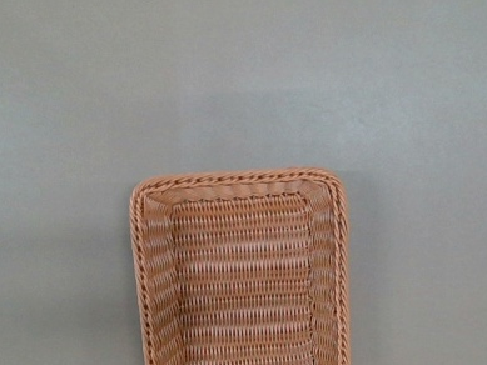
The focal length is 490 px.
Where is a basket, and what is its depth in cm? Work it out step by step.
Location: (240, 253)
Edges: (141, 317), (347, 302)
Size in pixels = √((347 − 141)² + (317 − 302)²) = 207 px
True size ≈ 24.3 cm
Depth = focal length × true size ÷ size in pixels = 490 × 24.3 ÷ 207 = 57.5 cm
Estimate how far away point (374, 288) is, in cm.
62.8
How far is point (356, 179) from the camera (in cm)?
60.2
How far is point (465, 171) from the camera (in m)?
0.602
